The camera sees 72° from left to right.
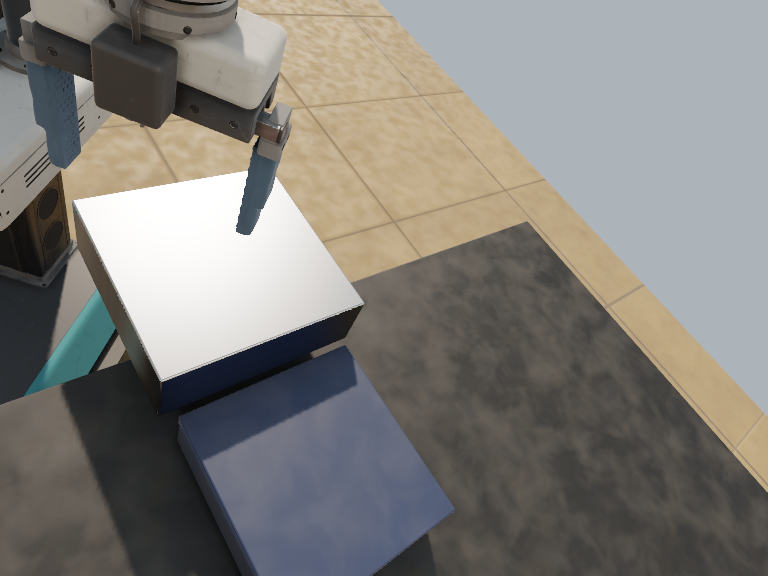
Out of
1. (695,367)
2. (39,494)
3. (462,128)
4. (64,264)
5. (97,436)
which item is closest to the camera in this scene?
(39,494)

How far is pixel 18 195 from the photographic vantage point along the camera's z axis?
58.1 centimetres

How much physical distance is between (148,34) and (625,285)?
7.436ft

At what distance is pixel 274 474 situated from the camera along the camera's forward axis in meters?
0.46

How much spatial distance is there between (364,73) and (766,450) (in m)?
2.25

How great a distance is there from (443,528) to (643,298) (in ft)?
6.40

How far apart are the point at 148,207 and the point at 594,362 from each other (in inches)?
24.95

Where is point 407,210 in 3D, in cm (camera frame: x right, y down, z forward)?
(8.9, -29.3, 199.6)

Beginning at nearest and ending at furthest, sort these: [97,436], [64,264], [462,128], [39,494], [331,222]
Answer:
[39,494]
[97,436]
[64,264]
[331,222]
[462,128]

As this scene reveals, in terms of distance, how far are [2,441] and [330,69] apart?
2.23m

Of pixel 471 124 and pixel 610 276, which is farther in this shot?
pixel 471 124

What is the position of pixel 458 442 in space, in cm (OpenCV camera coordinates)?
(8.8, 18.2, 62.0)

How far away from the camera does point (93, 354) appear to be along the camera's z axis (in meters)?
1.06

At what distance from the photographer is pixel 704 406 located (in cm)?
194.0

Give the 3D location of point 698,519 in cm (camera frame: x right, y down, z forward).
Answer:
(40.5, 29.8, 67.9)

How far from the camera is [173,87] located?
25.8 cm

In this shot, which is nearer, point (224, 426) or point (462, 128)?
point (224, 426)

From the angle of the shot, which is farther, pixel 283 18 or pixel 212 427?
pixel 283 18

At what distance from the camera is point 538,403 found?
0.70 meters

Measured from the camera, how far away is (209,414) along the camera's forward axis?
0.48 metres

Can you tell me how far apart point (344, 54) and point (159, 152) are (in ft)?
3.81

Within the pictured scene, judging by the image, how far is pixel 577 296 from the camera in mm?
859

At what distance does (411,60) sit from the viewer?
270.4 cm
